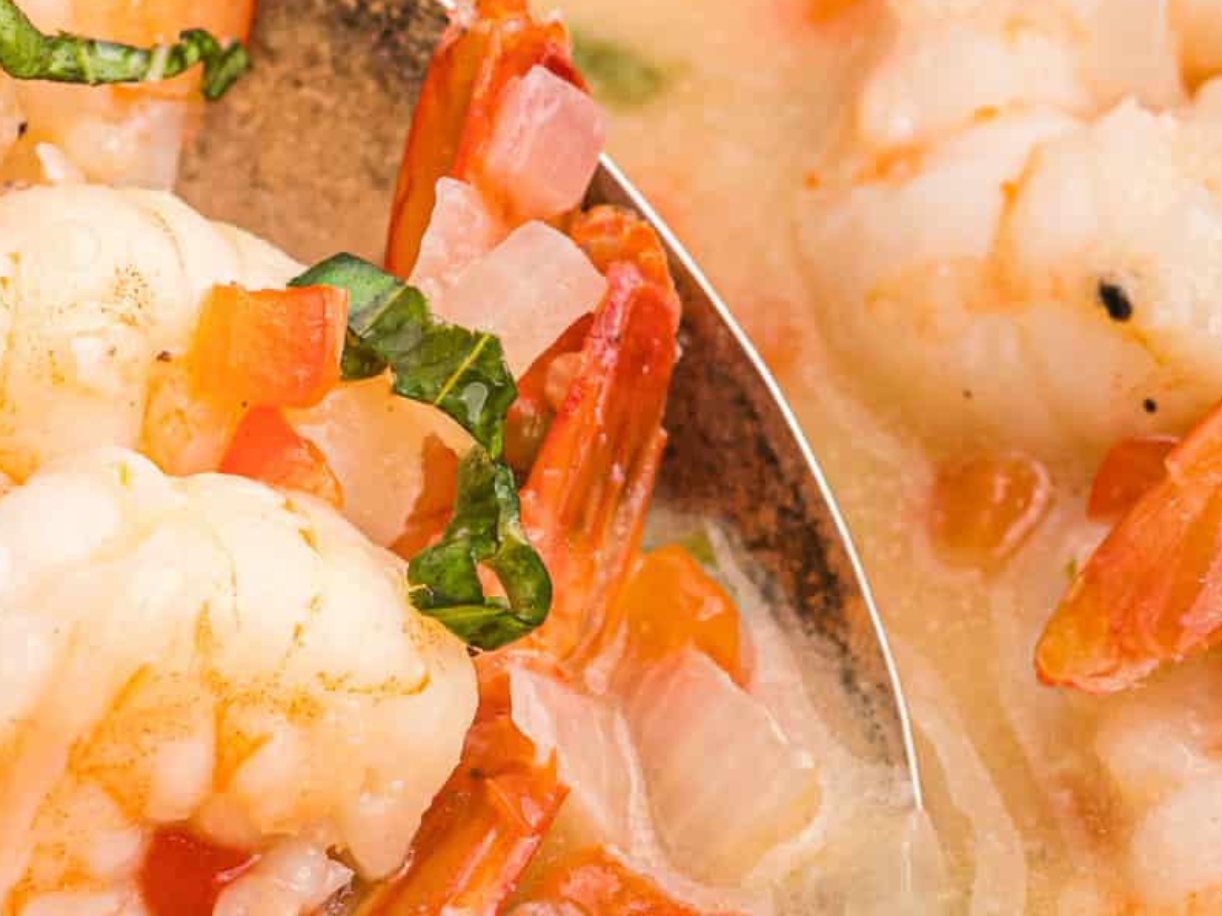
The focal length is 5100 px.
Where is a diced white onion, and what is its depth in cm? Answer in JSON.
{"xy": [718, 769], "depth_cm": 27.6}
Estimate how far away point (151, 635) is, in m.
0.244
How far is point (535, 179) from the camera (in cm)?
27.4
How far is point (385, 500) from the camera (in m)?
0.267
